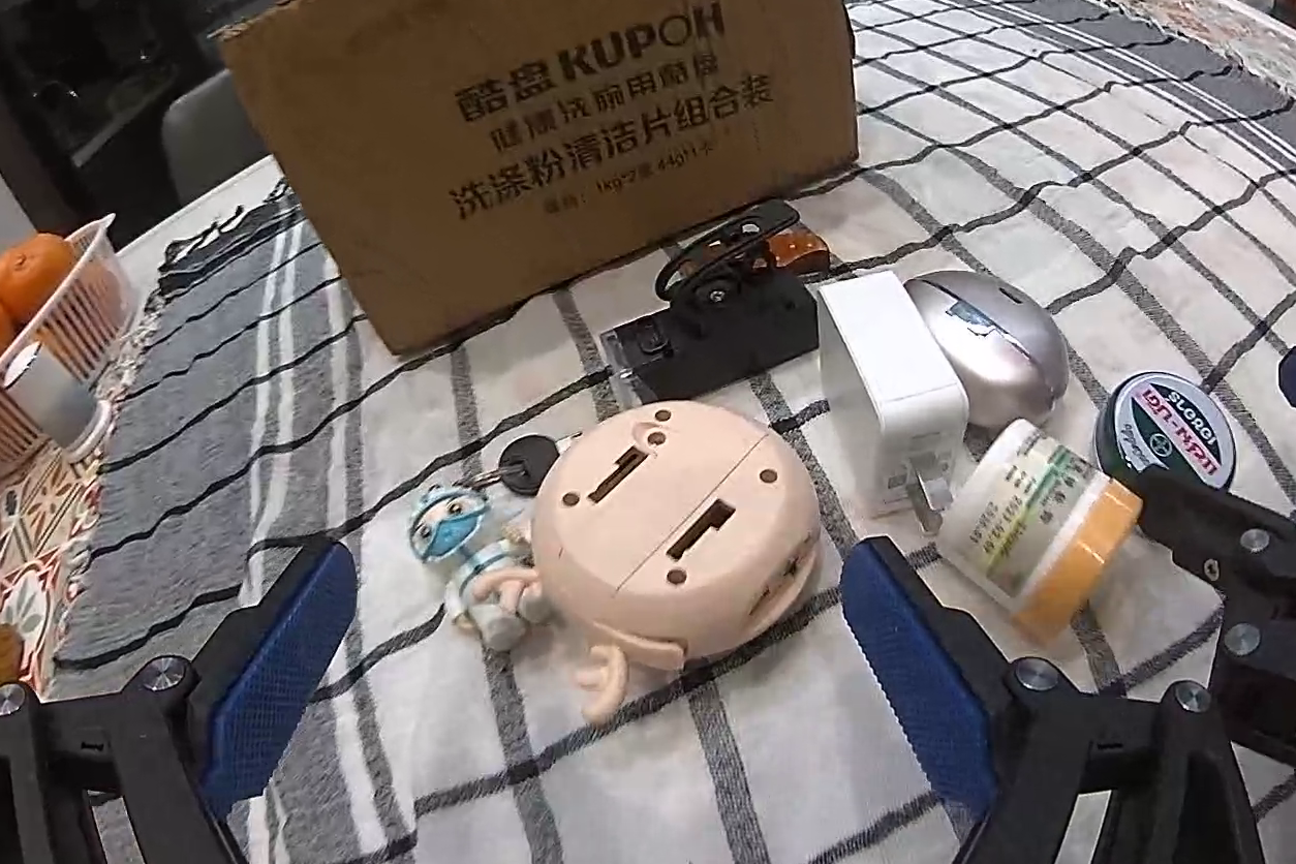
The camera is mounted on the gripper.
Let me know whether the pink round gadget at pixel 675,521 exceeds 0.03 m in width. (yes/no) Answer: Yes.
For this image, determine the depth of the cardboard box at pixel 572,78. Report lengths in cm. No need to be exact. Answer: 20 cm.
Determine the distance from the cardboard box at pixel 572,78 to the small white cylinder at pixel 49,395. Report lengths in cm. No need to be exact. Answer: About 36 cm.
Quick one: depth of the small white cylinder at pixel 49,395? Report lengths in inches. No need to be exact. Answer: Approximately 11 in.
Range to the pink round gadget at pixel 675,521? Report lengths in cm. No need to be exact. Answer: It's roughly 14 cm from the lens.
